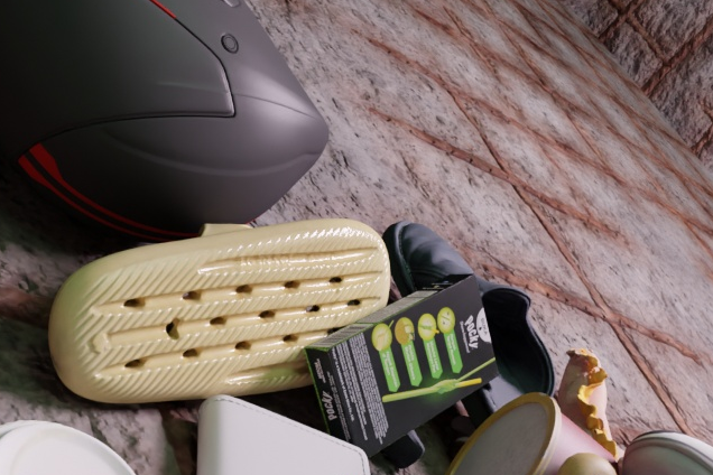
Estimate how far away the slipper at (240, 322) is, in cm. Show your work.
Edge pixels: (47, 324), (388, 298)
Actual size parallel to the image plane ≈ 21.7 cm
Size in pixels = √((388 − 47)² + (324 − 298)²) = 342 px
Focal length ≈ 1030 px
Distance = focal length × actual size ÷ size in pixels = 1030 × 21.7 ÷ 342 = 65.4 cm
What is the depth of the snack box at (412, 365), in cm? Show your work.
Edge pixels: (320, 410), (488, 326)
Actual size parallel to the image plane ≈ 13.0 cm
Size in pixels = √((488 − 320)² + (410 − 326)²) = 188 px
Distance = focal length × actual size ÷ size in pixels = 1030 × 13.0 ÷ 188 = 71.2 cm
